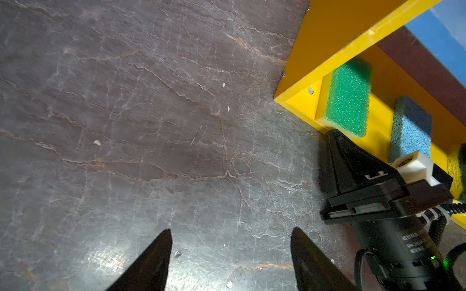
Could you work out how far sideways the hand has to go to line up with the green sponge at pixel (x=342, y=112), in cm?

Looks like 14.7 centimetres right.

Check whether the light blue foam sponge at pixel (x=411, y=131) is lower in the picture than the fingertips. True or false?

False.

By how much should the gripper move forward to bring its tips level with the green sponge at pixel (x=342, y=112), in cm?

The green sponge at pixel (x=342, y=112): 14.9 centimetres.

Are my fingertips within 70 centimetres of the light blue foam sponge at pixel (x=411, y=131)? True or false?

True.

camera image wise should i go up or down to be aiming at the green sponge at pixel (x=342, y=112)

Up from the camera's view.

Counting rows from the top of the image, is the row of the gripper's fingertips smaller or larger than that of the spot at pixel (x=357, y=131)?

The row number is larger for the gripper's fingertips.

